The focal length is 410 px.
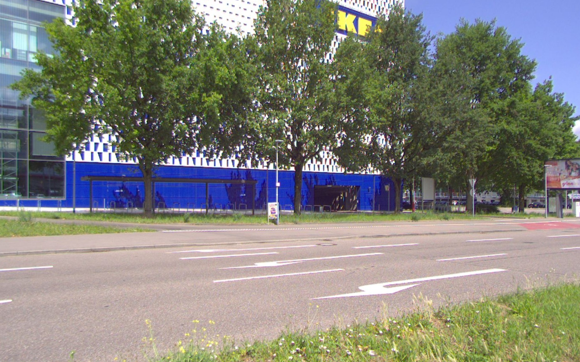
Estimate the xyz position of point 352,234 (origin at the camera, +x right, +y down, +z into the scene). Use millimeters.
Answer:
(2757, 2289, 18350)

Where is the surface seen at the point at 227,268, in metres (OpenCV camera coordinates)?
(-1.32, 1.78, 8.44)

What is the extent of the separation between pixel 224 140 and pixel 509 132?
29.3 meters

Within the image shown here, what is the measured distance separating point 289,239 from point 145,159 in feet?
36.3

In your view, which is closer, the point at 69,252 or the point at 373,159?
the point at 69,252

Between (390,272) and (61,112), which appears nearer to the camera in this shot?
(390,272)

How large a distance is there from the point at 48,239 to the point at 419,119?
91.8ft

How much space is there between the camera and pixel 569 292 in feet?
18.3

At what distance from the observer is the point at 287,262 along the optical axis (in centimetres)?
944

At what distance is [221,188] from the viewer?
4047cm

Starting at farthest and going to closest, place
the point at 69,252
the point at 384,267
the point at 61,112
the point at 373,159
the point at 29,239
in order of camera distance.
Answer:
1. the point at 373,159
2. the point at 61,112
3. the point at 29,239
4. the point at 69,252
5. the point at 384,267

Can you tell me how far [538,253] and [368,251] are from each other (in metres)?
4.44

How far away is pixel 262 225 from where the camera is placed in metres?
21.2

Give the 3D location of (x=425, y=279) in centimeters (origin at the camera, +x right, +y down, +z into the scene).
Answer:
(239, 169, 733)

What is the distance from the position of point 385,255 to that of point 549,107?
153 ft

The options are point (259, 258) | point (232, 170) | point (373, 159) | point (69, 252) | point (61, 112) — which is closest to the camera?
point (259, 258)

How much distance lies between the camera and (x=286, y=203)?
4543 centimetres

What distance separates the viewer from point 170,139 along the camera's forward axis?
25.1 metres

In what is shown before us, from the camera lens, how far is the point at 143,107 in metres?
21.3

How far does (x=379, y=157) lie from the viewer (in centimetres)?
3353

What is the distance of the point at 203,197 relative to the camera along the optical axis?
3929 centimetres

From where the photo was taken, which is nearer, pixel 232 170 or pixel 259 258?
pixel 259 258

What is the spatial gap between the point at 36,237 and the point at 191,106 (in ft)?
31.0
